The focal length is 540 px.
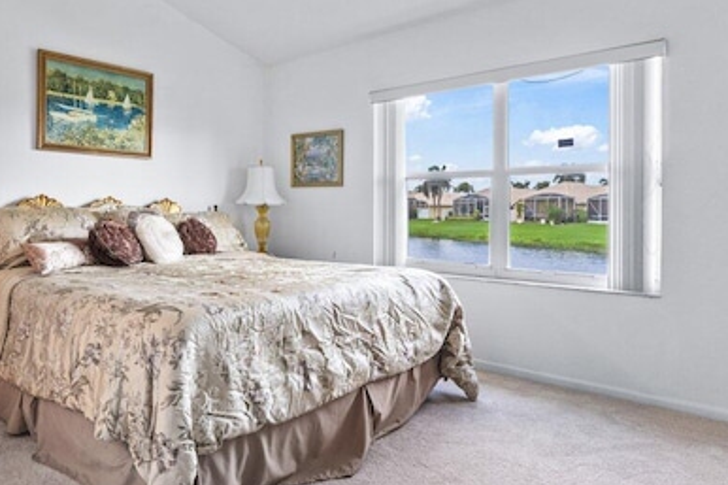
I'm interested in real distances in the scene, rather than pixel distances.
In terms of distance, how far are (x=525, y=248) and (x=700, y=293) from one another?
3.31 ft

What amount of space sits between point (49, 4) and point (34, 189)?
1.30 metres

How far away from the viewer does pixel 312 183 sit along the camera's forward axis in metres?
4.75

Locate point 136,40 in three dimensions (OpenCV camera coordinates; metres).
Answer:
(-1.80, -1.59, 3.97)

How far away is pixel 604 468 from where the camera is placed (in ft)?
8.24

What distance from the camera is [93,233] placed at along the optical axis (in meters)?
3.01

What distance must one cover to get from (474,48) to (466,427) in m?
2.48

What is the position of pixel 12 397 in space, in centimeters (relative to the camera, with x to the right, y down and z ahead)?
(-177, 78, 253)

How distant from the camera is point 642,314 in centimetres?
334

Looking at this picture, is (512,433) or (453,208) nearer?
(512,433)

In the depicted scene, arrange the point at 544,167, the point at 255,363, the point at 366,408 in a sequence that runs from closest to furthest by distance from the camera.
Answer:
the point at 255,363
the point at 366,408
the point at 544,167

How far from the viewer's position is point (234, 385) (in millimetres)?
1859

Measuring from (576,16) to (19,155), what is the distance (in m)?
3.70

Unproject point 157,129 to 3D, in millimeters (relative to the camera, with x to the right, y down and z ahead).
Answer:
(-1703, -929, 4173)

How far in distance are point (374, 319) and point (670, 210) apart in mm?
1827

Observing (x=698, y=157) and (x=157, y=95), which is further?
(x=157, y=95)

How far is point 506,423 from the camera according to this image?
2962 mm

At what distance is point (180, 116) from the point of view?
4345 millimetres

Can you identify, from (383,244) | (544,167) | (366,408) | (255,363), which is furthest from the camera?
(383,244)

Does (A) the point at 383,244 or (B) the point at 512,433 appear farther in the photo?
(A) the point at 383,244

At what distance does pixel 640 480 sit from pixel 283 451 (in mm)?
1471

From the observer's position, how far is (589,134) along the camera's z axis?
11.7 ft

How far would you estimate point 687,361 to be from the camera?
3.23 meters
